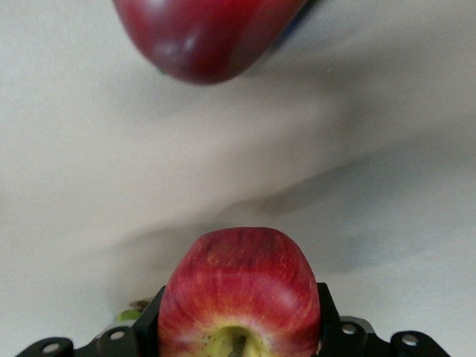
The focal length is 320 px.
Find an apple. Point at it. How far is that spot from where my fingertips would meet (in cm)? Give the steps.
Where the fingertips would meet: pixel (244, 297), depth ~ 16.4 cm
Apple: pixel (241, 307), depth ~ 11.6 cm
Forward = object depth - fingertip depth = 11.6 - 16.4 = -4.8 cm
Right of the fingertips ~ 0.2 cm
Down from the fingertips ~ -1.5 cm
Total distance = sqrt(forward**2 + right**2 + down**2) = sqrt((-4.8)**2 + 0.2**2 + (-1.5)**2) = 5.0 cm
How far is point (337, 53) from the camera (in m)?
0.137
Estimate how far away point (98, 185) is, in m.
0.174
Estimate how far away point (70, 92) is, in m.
0.150
